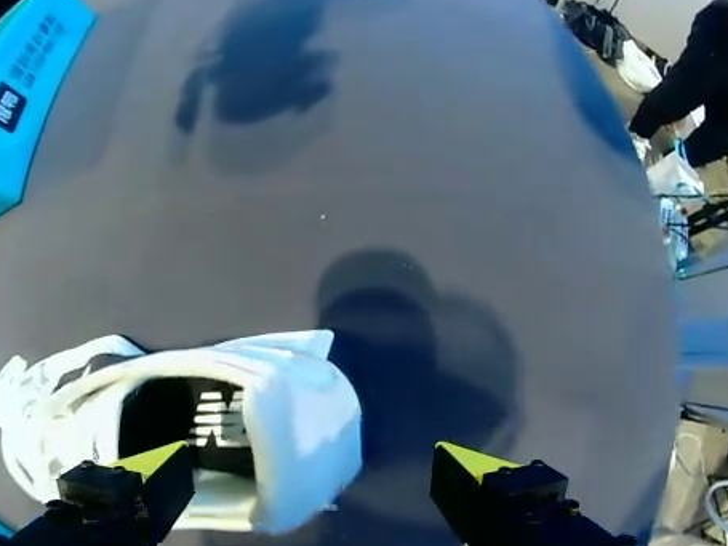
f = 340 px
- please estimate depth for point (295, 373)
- 11.2 centimeters
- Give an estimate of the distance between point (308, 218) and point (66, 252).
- 22.0 centimeters
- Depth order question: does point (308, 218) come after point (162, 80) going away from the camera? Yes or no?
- No
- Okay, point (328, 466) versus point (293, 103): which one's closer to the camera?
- Point (328, 466)
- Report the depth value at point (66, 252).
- 21.1 centimeters
